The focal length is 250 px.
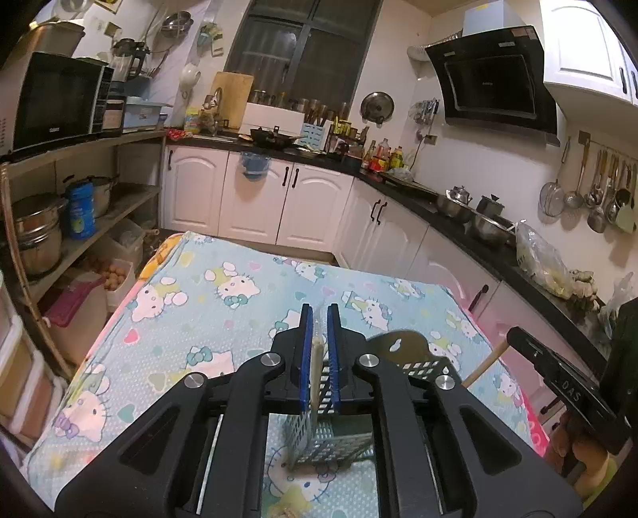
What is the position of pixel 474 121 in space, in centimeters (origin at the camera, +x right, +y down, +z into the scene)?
(94.8, -80.8, 111.3)

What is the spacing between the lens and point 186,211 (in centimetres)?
143.1

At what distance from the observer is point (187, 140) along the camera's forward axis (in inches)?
47.85

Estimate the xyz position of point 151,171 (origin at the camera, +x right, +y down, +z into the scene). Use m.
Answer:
(-1.044, -0.518, 1.214)

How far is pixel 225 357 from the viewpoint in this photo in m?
0.304

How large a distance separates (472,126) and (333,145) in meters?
1.103

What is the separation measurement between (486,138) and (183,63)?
2.058 meters

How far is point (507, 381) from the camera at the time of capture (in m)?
0.354

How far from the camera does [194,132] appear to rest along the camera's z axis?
154.8 cm

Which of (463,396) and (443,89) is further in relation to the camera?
(443,89)

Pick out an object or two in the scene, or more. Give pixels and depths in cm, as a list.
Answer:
- cloth (199, 319): 35.0 cm
- rack (319, 442): 15.1 cm

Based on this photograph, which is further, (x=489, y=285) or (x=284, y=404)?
(x=489, y=285)

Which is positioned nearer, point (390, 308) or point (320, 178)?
point (390, 308)

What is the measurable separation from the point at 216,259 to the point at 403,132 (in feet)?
6.761

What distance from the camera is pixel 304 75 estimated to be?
1702 mm

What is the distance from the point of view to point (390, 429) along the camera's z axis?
1.93 inches

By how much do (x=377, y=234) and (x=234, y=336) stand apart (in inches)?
40.16

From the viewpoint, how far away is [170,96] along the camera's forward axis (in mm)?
1217
